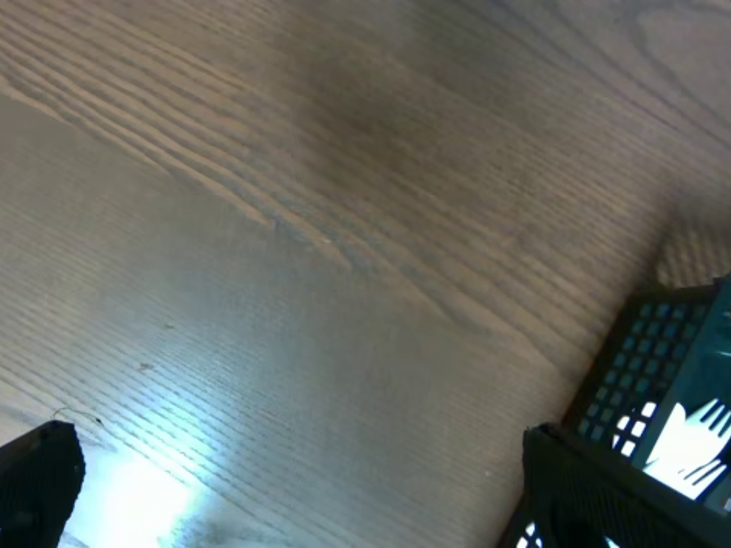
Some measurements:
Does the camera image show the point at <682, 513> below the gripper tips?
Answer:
Yes.
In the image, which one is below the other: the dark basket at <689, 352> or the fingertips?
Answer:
The fingertips.
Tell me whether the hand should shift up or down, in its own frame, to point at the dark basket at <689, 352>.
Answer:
Down.
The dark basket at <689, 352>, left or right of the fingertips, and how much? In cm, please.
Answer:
21.1 cm to the right.
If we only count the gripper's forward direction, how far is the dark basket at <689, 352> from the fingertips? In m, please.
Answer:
0.147 m.
